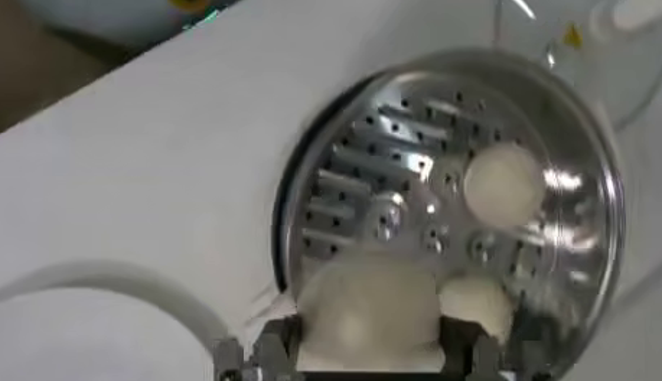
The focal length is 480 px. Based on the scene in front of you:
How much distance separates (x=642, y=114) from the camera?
68.1cm

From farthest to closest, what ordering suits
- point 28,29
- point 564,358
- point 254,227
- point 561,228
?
point 28,29 → point 254,227 → point 561,228 → point 564,358

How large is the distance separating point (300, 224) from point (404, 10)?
1.048 feet

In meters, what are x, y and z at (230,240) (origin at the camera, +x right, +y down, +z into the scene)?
(-0.111, 0.056, 0.533)

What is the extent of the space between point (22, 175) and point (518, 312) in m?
0.506

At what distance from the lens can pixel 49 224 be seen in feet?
1.589

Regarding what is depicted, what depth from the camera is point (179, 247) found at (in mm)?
519

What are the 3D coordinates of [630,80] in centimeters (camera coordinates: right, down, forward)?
(42.5, -15.6, 66.7)

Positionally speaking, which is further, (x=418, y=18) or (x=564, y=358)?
(x=418, y=18)

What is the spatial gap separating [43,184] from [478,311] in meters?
0.431

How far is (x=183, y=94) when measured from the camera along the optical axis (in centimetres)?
51.3

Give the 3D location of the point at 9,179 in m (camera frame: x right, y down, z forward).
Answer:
(-0.311, -0.010, 0.473)

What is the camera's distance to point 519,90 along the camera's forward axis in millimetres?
411

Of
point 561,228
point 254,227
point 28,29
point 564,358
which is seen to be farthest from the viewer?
point 28,29

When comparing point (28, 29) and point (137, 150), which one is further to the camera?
point (28, 29)

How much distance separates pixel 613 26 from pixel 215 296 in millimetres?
578

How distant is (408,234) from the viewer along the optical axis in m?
0.426

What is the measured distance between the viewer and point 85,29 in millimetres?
973

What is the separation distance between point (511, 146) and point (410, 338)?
27.4 centimetres

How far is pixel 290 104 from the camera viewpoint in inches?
21.35

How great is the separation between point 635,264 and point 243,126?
0.606 m

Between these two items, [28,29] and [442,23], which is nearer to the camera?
[442,23]

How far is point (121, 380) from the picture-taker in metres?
0.504
